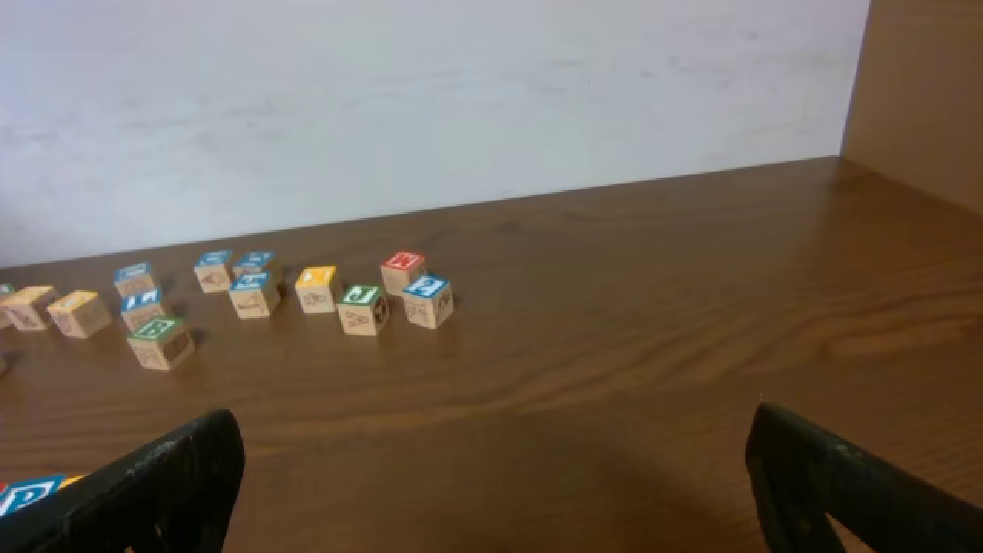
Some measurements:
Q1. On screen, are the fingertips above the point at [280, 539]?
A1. Yes.

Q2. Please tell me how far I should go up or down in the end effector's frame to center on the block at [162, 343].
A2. Go 13.8 centimeters down.

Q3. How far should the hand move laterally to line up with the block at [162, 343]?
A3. Around 25.5 centimeters left.

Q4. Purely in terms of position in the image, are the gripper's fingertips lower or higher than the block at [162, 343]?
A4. The gripper's fingertips are lower in the image.

